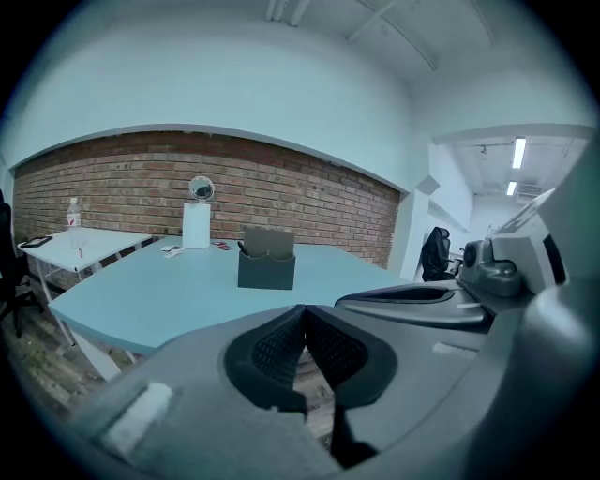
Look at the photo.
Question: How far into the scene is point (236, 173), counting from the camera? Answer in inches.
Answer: About 30.5in

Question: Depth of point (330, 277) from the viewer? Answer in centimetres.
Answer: About 51.6cm

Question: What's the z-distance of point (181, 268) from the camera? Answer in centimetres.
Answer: About 37.3cm

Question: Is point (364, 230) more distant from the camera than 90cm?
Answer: Yes

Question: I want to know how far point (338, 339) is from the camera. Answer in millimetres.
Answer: About 65mm

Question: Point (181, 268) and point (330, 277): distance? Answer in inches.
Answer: About 20.5in

